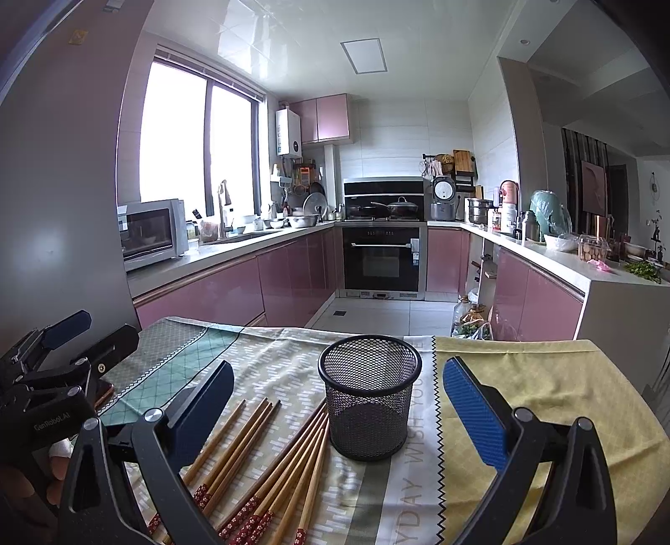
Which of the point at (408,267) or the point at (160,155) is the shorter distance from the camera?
the point at (160,155)
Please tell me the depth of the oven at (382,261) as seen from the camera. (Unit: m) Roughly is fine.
2.5 m
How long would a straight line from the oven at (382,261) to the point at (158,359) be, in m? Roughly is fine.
2.3 m
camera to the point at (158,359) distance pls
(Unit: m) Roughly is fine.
0.4 m
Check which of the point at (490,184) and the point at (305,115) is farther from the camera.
the point at (305,115)
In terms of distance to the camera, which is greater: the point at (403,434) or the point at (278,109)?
the point at (278,109)
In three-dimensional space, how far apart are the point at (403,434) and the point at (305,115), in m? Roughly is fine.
3.1 m
